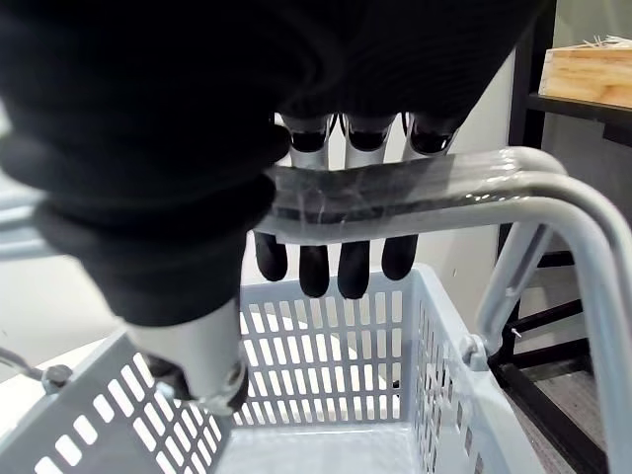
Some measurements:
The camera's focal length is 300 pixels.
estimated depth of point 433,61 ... 0.061 m
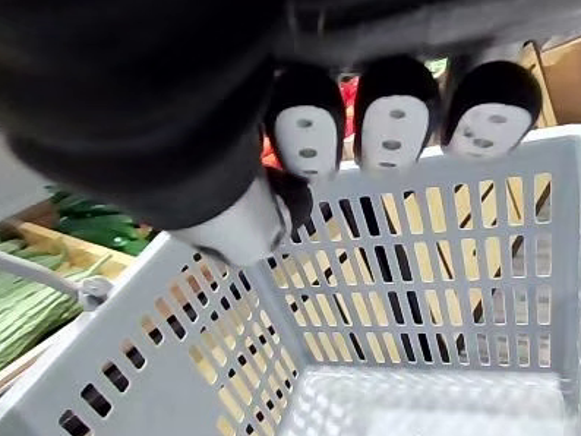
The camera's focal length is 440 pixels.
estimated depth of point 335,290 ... 0.343 m
